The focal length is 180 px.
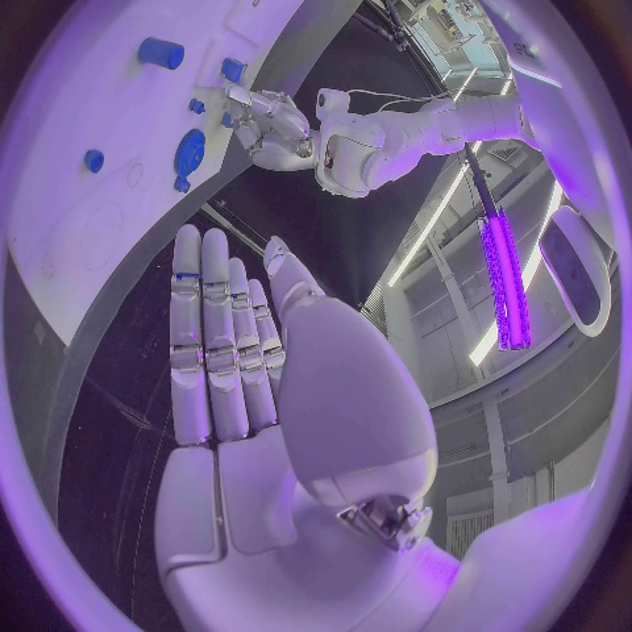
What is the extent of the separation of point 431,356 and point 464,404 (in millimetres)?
1179

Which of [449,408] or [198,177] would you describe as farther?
[449,408]

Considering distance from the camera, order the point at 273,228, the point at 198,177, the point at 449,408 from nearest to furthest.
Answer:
1. the point at 198,177
2. the point at 273,228
3. the point at 449,408

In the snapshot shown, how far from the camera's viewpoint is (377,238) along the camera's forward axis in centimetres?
121.7

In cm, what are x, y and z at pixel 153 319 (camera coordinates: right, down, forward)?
(-68.9, 1.2, 59.9)

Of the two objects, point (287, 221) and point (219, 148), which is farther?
point (287, 221)

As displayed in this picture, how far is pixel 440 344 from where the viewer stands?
7.252 ft

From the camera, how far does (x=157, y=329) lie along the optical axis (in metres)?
0.61

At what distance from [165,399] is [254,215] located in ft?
2.79

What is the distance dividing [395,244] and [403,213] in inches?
8.04

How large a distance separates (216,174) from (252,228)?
606 mm

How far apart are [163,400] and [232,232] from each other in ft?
2.33

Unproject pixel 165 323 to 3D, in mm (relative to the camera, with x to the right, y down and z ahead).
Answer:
(-647, 26, 636)

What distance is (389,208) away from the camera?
111.5 centimetres

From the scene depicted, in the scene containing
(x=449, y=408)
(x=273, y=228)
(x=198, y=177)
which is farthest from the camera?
(x=449, y=408)

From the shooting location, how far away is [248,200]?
84.6cm

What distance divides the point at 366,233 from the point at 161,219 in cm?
120.6

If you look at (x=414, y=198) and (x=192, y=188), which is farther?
(x=414, y=198)

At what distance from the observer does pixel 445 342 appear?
2.16 meters

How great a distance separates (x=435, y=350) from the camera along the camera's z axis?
223.7 cm

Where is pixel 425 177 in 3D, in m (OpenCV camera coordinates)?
(0.905, -0.870, 1.052)

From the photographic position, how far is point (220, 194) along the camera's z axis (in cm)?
77.2

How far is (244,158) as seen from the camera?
1.487ft
